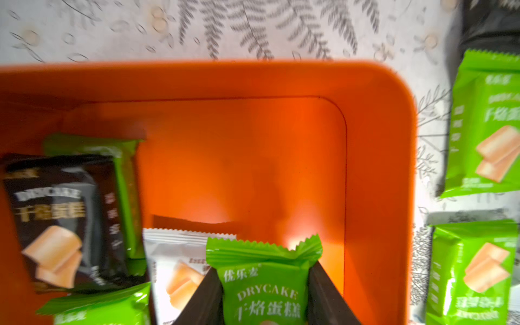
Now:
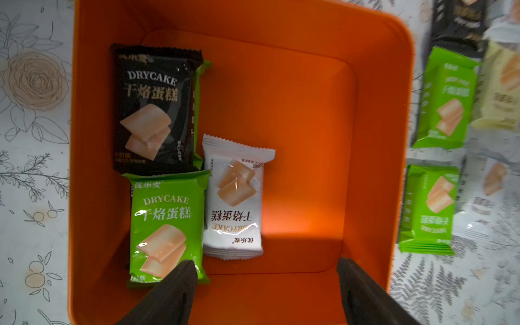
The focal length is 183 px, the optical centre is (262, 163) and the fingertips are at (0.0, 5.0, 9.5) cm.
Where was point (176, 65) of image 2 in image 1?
[74, 173]
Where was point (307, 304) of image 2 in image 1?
out of view
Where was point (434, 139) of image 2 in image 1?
[473, 189]
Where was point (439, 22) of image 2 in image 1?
[474, 10]
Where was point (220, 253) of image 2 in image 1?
out of view
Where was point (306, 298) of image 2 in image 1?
out of view
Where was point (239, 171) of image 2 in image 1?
[187, 274]
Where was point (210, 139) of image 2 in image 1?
[153, 233]
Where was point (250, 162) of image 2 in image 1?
[200, 262]
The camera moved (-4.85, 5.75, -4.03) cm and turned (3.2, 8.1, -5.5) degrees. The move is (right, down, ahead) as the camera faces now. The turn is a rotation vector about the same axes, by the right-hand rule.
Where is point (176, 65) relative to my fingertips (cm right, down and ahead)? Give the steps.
Same point in image 1: (74, 173)
Lens distortion: small
With the camera's turn undone = (74, 173) rotated by (-3.2, -8.1, 5.5) degrees = (10, 163)
Shift in x = 10 - 176 = -166 px
Pixels from centre = 10 - 262 = -252 px
Depth = (focal length · move right - pixels from centre · move ahead) / shift = (183 · (-4.85) - (-252) · (-4.03)) / (-166) = (-887.55 - 1015.56) / (-166) = -1903.11 / (-166) = 11.5 cm
Right of the camera ≈ -5.5 cm
Down from the camera ≈ -5.8 cm
Offset = (right, down, depth) - fingertips = (-5.5, -5.8, 11.5) - (0.0, 5.0, 9.5) = (-5.5, -10.8, 2.0) cm
Between the fingers? no
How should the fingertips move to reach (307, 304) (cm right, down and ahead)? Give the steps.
Same point in image 1: out of view, so can't triangulate
Depth ≈ 14.6 cm
Right of the camera ≈ 3.6 cm
Down from the camera ≈ 10.6 cm
Offset = (right, down, depth) - fingertips = (3.6, 10.6, 14.6) - (0.0, 5.0, 9.5) = (3.6, 5.6, 5.1) cm
Between the fingers? no
